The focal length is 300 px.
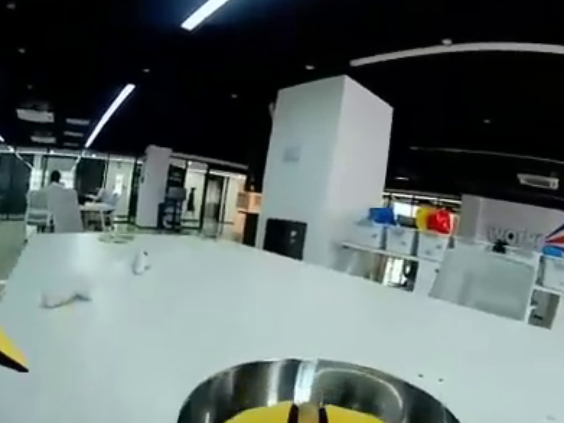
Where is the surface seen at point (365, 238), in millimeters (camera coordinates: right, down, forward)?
(774, 246, 2743)

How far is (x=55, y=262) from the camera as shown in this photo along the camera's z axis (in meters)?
0.779

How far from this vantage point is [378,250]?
2556 mm

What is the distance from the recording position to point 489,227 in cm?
706.9

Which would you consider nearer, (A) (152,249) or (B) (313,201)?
(A) (152,249)

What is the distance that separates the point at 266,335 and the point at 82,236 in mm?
1345

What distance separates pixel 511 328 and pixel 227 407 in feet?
2.755

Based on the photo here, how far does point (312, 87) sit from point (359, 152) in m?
0.932

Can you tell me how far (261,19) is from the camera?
8.288 feet

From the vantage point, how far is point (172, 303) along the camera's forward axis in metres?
0.613

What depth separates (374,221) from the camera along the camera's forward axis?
269.5 centimetres

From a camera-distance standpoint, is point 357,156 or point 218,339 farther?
point 357,156

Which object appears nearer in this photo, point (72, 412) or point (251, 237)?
point (72, 412)

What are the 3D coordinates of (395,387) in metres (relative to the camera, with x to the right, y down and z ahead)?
(0.094, 0.145, 0.210)

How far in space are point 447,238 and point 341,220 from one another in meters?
1.171

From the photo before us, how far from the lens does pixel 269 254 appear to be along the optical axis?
1505 millimetres

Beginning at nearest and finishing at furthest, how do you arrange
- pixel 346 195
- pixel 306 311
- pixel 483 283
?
1. pixel 306 311
2. pixel 483 283
3. pixel 346 195

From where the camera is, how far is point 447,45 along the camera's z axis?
2146mm

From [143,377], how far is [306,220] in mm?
2801

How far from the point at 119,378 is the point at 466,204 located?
9.210 meters

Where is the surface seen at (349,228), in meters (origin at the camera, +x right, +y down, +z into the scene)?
(0.687, 0.170, 3.039)

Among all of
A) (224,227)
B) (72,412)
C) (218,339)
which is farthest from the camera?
(224,227)

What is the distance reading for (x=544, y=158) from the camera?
3.490 m
